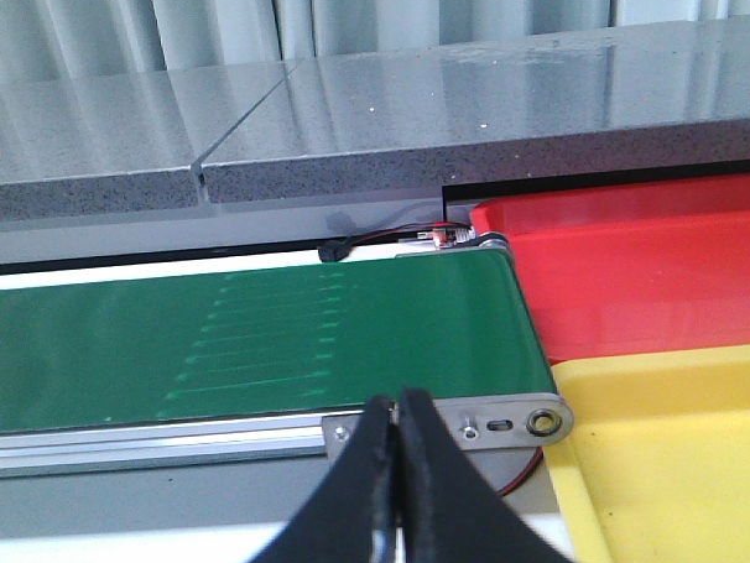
Q1. Looking down the gripper's axis, how far ahead of the tips is the green conveyor belt at (301, 338)?
A1. Around 20.8 centimetres

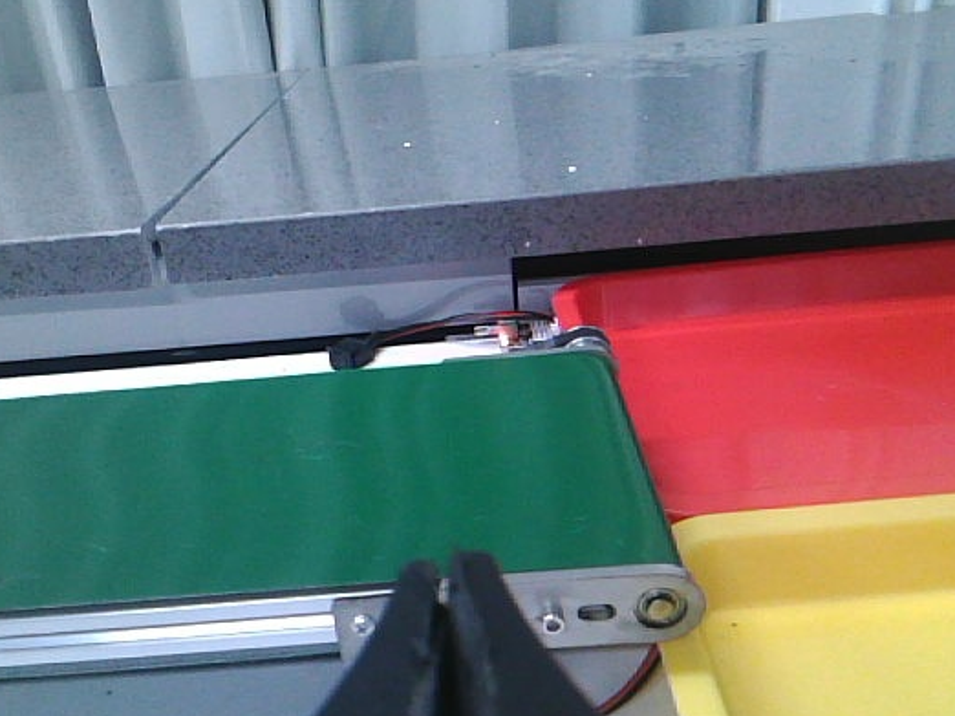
Q2. Looking down the gripper's axis, how far ahead of the tips is the yellow tray at (853, 672)?
A2. Around 16.7 centimetres

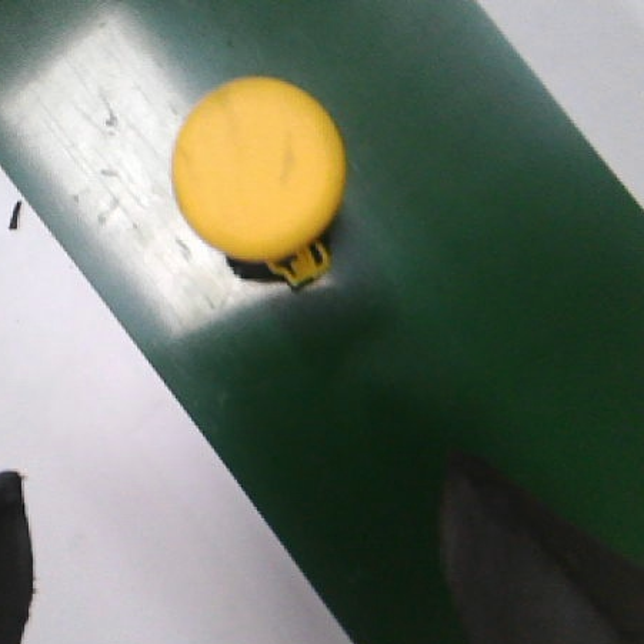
Q3. Looking down the gripper's axis, how far ahead of the tips is the yellow button at (260, 150)?
A3. Around 6.2 centimetres

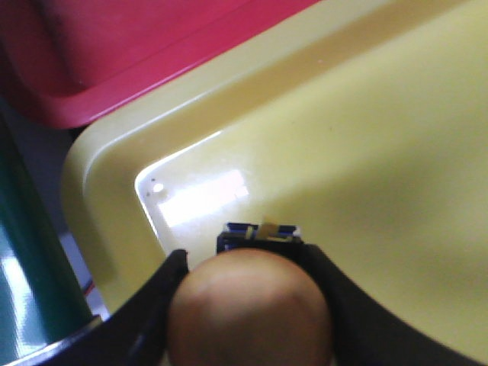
Q4. Looking down the gripper's axis, how far ahead of the tips is the yellow tray at (339, 126)?
A4. Around 9.2 centimetres

